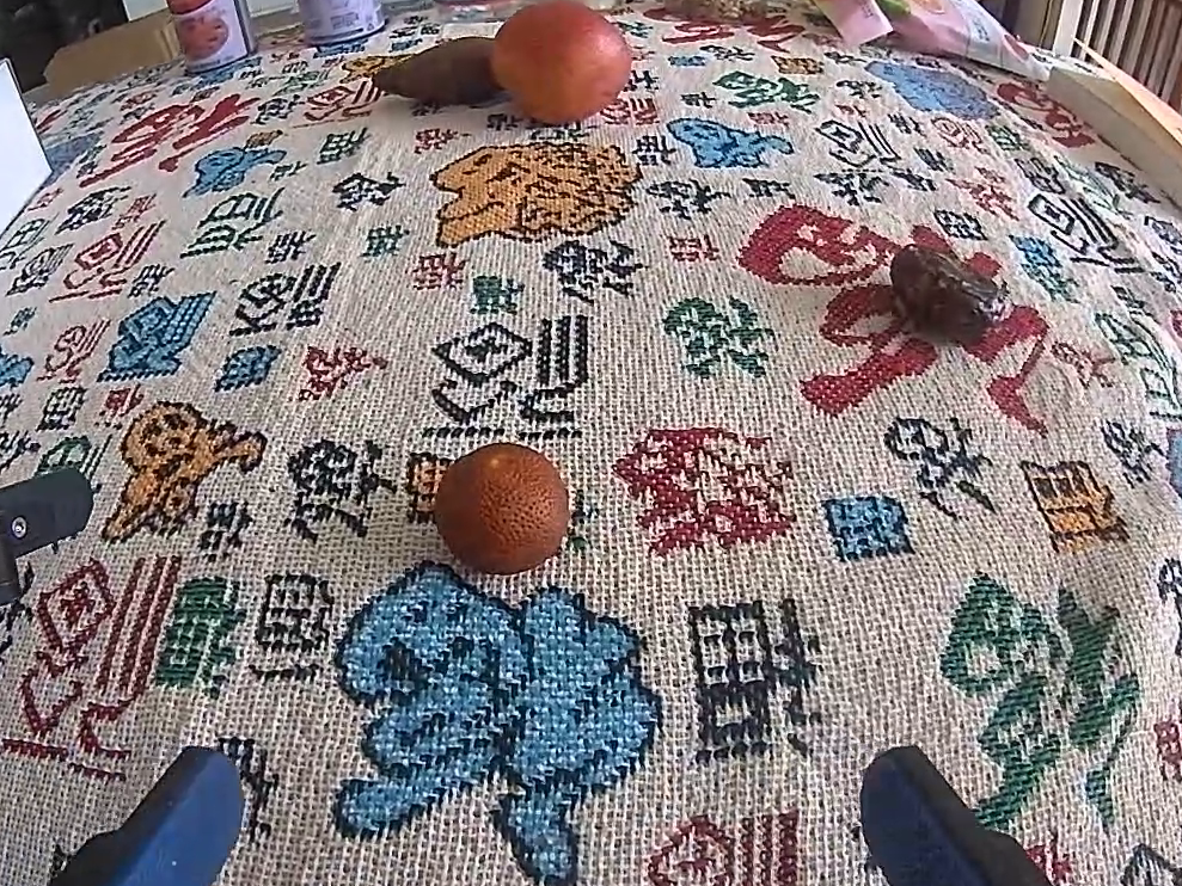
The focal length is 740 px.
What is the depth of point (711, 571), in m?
0.181
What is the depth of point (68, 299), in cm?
28.5
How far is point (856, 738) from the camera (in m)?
0.153
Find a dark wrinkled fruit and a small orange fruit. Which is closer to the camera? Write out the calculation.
Dark wrinkled fruit: pixel (943, 299), depth ≈ 21.1 cm
Small orange fruit: pixel (498, 498), depth ≈ 16.7 cm
Compare the depths: 16.7 < 21.1
Closer: small orange fruit
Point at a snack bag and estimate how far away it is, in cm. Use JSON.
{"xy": [870, 1], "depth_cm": 38.2}
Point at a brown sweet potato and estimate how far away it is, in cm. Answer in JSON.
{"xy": [452, 72], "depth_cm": 33.6}
